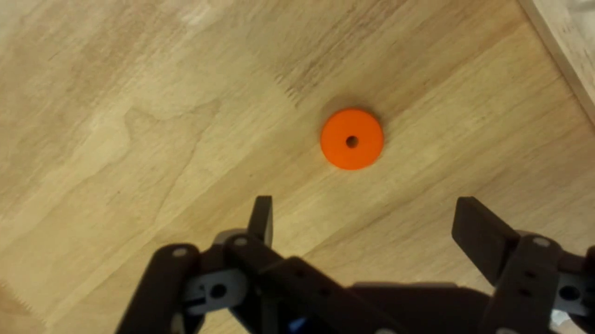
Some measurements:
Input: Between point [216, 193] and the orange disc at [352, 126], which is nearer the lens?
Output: the orange disc at [352, 126]
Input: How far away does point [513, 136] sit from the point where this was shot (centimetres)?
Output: 20 cm
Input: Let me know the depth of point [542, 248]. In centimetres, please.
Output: 11 cm
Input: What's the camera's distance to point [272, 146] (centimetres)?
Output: 21 cm
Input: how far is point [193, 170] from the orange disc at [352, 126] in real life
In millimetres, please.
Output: 107 mm
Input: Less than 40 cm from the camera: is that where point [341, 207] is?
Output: yes
